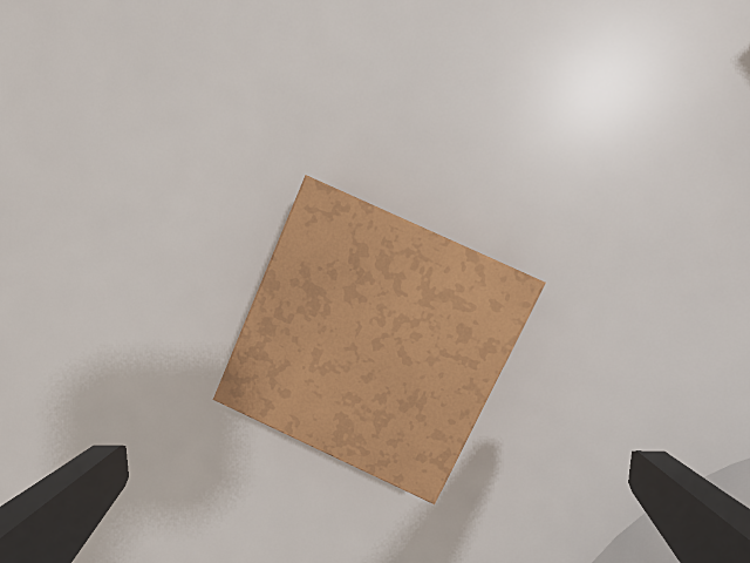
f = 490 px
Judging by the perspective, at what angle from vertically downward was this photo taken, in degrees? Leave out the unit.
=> 8
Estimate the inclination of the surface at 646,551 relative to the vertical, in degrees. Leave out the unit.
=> 1
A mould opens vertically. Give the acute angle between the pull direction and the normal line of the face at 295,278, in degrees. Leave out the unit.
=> 0
